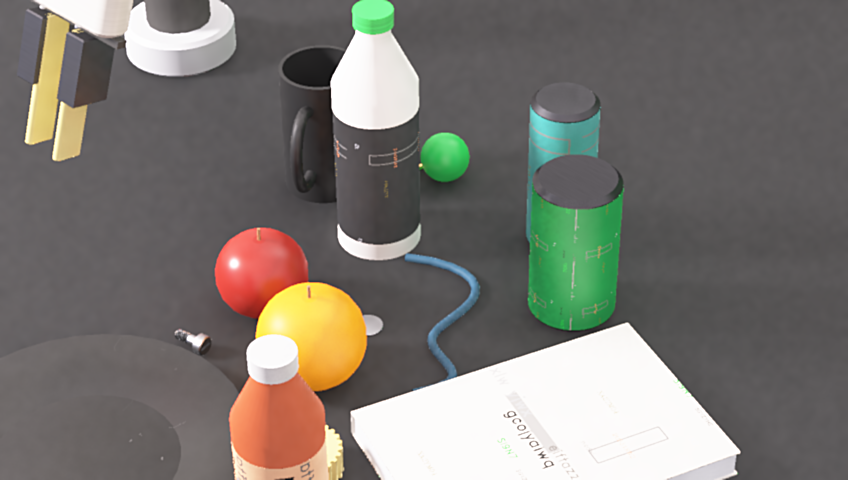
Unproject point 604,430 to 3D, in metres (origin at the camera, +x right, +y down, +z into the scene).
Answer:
(0.124, 0.131, 1.247)

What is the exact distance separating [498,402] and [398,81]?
0.255 metres

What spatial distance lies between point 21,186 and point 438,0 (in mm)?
465

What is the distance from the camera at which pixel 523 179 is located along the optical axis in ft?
4.985

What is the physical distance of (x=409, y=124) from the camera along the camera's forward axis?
1.371m

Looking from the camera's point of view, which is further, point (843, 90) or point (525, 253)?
point (843, 90)

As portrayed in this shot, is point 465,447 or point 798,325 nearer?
point 465,447

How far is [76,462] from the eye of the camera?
1250 mm

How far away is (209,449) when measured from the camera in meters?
1.249

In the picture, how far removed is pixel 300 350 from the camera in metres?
1.266

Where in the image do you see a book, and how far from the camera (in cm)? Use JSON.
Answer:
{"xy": [551, 421], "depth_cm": 125.4}

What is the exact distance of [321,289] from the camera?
1291 mm

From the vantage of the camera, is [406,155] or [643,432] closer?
[643,432]

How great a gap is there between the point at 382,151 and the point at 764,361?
0.325 metres

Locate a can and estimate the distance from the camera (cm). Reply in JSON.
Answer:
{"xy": [574, 242], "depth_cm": 130.6}

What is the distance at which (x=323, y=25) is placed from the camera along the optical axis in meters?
1.722

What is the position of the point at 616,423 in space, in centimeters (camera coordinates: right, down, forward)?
(13.3, 12.7, 125.2)

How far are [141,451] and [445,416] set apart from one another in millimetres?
213

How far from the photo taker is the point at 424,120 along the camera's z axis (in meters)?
1.591
